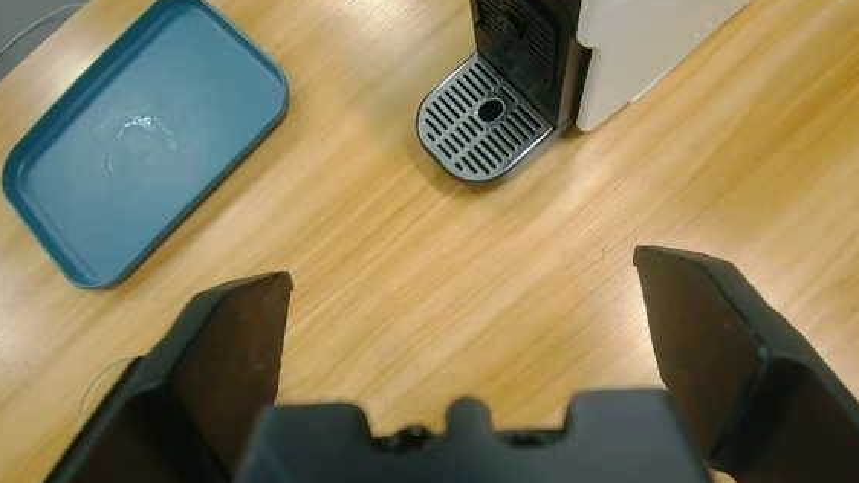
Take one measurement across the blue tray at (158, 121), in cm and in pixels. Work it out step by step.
Physical span ≈ 24.0 cm
Edges: (40, 239), (243, 35)
Span in the image = √((243 - 40)² + (239 - 35)²) = 288 px
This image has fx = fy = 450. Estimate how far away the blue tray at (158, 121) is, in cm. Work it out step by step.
Depth = focal length · physical span / span in the image = 450 · 24.0 / 288 = 37.5 cm
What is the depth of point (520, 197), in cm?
33.7
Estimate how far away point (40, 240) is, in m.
0.365
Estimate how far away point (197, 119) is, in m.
0.376
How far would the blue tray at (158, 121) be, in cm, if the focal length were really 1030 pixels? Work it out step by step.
Depth = focal length · physical span / span in the image = 1030 · 24.0 / 288 = 85.8 cm
